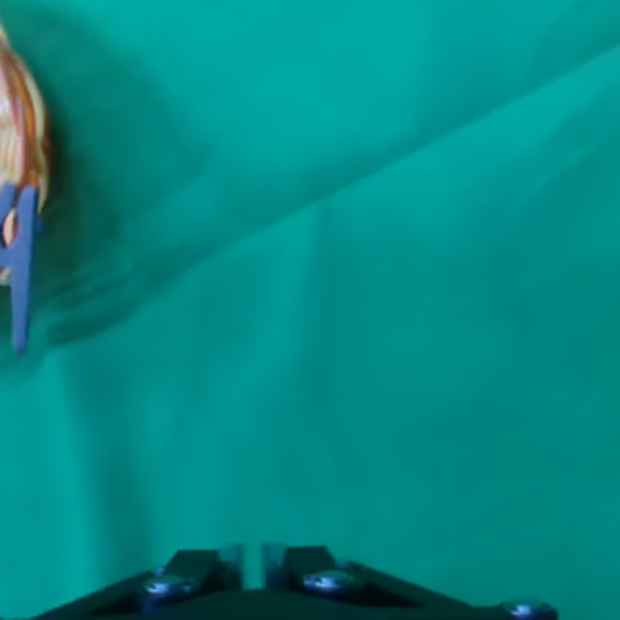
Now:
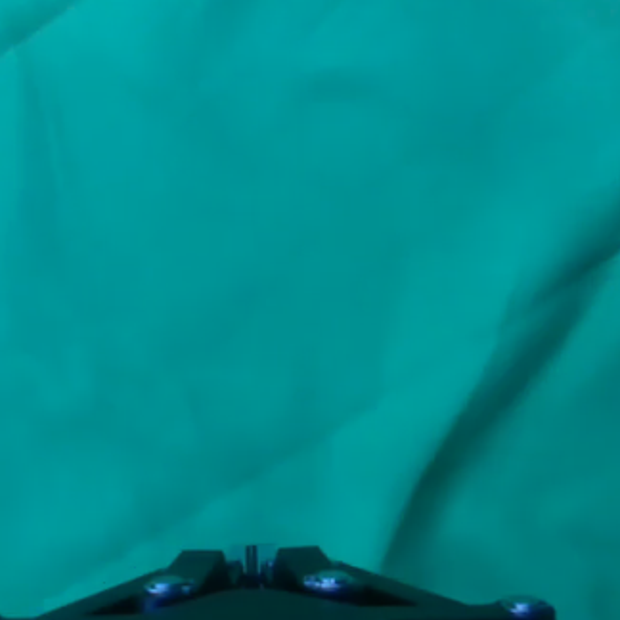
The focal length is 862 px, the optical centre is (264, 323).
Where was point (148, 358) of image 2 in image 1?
[409, 537]
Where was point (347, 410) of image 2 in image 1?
out of view
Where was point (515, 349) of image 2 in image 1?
out of view
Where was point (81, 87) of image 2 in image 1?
[382, 255]
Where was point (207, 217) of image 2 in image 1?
[500, 415]
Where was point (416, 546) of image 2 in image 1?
out of view
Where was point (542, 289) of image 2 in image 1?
out of view
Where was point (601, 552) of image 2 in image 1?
out of view
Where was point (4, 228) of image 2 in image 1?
[280, 378]
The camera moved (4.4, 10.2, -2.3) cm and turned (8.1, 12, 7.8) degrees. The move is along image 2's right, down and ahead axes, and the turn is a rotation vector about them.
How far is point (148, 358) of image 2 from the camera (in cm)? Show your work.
Match in image 1: (409, 537)
Lens distortion: small
Without the rotation = (409, 537) rotated by (-8.1, -12, -7.8) degrees = (267, 657)
Disparity in y = 657 - 358 = 299 px
Pixels from centre = 657 - 323 = 334 px
Depth = (focal length * move down - pixels from centre * move ahead) / disparity = (862 * 10.2 - 334 * (-2.3)) / 299 = (8792.4 - (-768.2)) / 299 = 9560.6 / 299 = 32.0 cm
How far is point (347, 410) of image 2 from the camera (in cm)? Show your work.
Match in image 1: out of view, so can't triangulate
Depth by eye ≈ 31.3 cm
